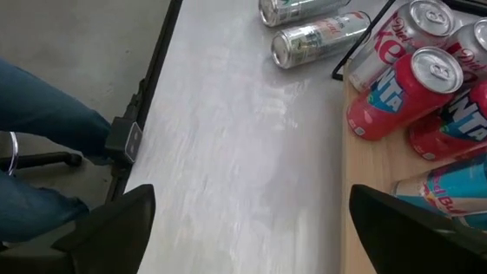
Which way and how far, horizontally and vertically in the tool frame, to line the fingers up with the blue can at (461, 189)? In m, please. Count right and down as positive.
(0.214, 0.068)

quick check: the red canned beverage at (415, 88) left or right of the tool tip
right

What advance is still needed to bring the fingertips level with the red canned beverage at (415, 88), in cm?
18.3

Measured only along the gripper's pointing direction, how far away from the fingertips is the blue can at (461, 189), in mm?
142

